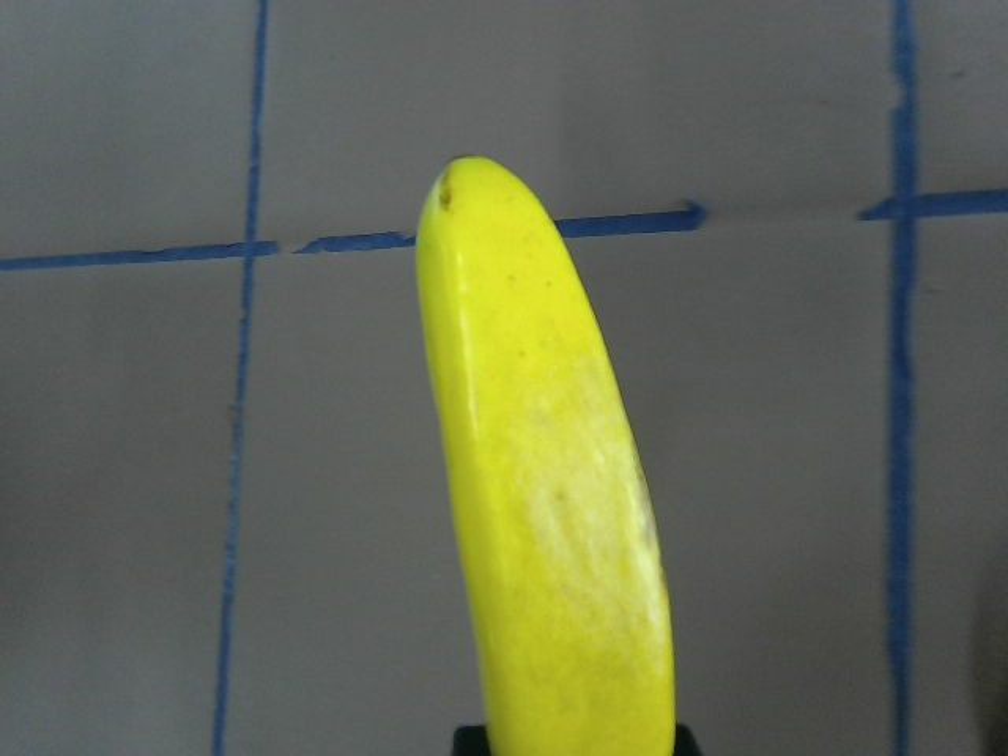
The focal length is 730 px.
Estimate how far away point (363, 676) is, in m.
0.437
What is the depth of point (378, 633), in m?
0.434
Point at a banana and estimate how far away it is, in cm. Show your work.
Position in the image: (552, 504)
Opposite edges: (447, 475), (634, 445)
Apparent size = √((634 - 447)² + (475 - 445)²) = 189 px
True size ≈ 3.4 cm
Distance from the camera = focal length · true size / apparent size = 730 · 3.4 / 189 = 13.1 cm
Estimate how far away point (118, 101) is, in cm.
57.8
